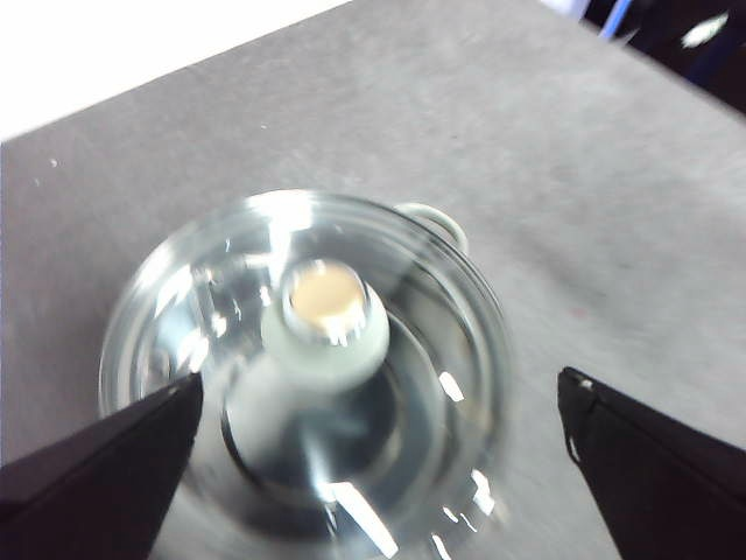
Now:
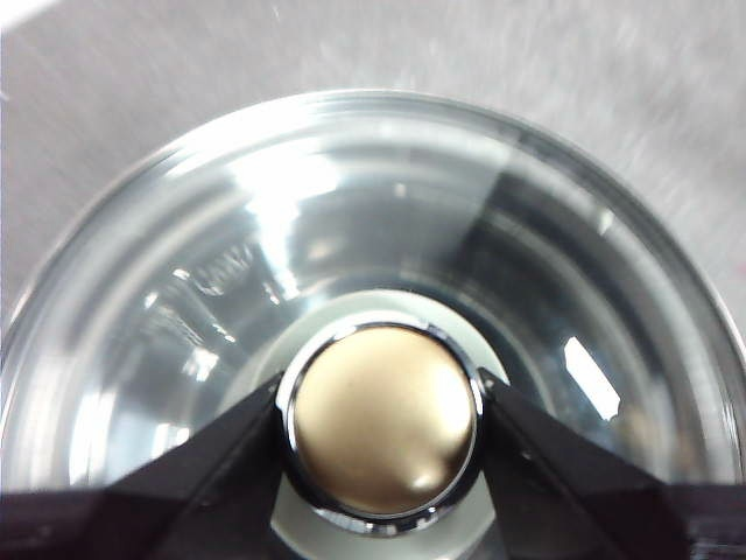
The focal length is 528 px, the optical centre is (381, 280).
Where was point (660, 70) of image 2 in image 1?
[525, 185]
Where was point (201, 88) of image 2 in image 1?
[206, 172]
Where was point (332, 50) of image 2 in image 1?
[302, 155]
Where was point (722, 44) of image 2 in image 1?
[568, 171]
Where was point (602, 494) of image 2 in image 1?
on the gripper
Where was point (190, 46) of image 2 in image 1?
[200, 144]
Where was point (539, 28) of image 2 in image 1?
[445, 152]
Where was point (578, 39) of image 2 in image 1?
[472, 161]
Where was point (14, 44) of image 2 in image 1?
[66, 130]
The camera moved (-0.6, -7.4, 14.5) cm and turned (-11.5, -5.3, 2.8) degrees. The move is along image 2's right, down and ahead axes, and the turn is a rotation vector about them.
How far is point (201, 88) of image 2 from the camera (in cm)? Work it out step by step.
Match in image 1: (206, 172)
Lens distortion: small
With the camera's turn undone = (206, 172) rotated by (11.5, 5.3, -2.8) degrees = (242, 68)
Disparity in x = 242 - 201 = 41 px
Pixels from centre = 242 - 381 = -139 px
Depth = (focal length * move right - pixels from centre * move ahead) / disparity = (528 * (-0.6) - (-139) * 14.5) / 41 = (-316.8 - (-2015.5)) / 41 = 1698.7 / 41 = 41.4 cm
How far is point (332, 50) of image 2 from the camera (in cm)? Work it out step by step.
Match in image 1: (302, 155)
Lens distortion: small
With the camera's turn undone = (302, 155) rotated by (11.5, 5.3, -2.8) degrees = (339, 41)
Disparity in y = 41 - 50 = -9 px, too small to triangulate
Estimated depth ≈ 42.7 cm
